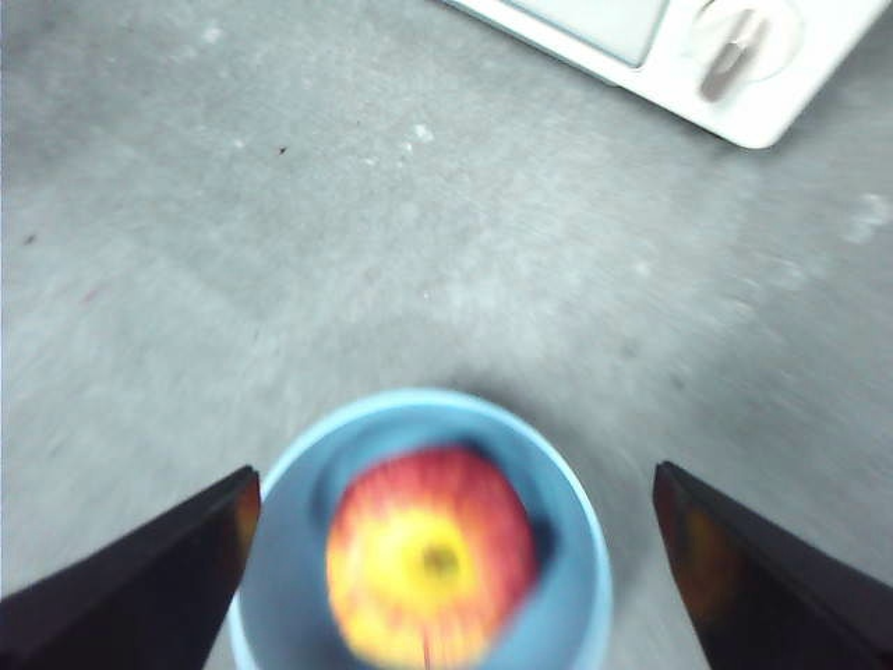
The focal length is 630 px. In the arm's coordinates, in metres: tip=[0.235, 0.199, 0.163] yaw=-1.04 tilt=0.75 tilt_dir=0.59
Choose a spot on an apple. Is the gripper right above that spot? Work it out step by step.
Apple: pixel (429, 564)
Where the gripper would land: (471, 520)
Offset right in the image ≈ -0.013 m
Offset up in the image ≈ -0.012 m
Image right, in the arm's axes = (cos(yaw), sin(yaw)) = (cos(-1.04), sin(-1.04)) = (0.506, -0.862)
Image up, in the arm's axes = (-sin(yaw), cos(yaw)) = (0.862, 0.506)
Move = offset right · image right + offset up · image up = -0.013 · (0.506, -0.862) + (-0.012) · (0.862, 0.506) = (-0.017, 0.005) m
Goal = tip + move = (0.235, 0.199) + (-0.017, 0.005) = (0.218, 0.204) m
Length of the move = √((-0.017)² + 0.005²) = 0.018 m
Lined up (within 0.02 m)? 0.018 < 0.02, so yes
